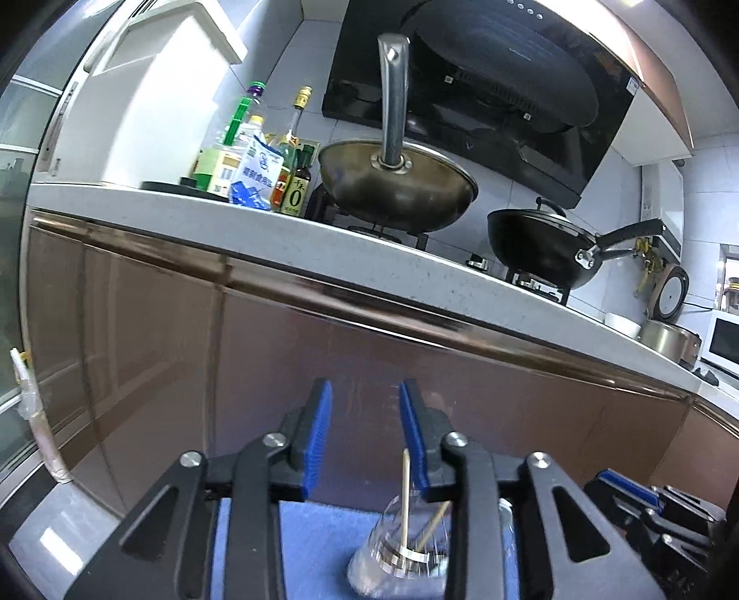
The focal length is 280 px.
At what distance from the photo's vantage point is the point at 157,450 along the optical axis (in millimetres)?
298

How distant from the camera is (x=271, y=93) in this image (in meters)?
0.687

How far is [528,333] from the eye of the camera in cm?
26.7

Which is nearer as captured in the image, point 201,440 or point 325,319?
point 325,319

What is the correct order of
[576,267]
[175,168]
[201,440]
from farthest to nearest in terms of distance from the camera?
1. [576,267]
2. [175,168]
3. [201,440]

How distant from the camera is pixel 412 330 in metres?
0.269

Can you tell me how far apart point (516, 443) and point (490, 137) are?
0.781 metres

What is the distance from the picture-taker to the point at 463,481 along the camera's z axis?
0.062 meters

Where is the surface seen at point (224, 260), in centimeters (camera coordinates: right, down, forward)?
(-13.8, -4.9, 25.0)

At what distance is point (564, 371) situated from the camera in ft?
0.945

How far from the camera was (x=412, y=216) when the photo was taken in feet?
1.606

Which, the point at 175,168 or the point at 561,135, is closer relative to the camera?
the point at 175,168

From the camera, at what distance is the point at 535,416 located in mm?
301

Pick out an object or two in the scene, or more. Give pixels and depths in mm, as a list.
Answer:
- blue terry towel [319, 540]: 253 mm

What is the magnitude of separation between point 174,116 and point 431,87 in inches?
24.50

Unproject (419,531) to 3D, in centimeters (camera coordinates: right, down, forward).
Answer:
(5.1, 20.9, 20.5)

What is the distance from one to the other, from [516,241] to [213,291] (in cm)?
56.4

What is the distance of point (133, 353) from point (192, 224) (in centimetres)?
19.0
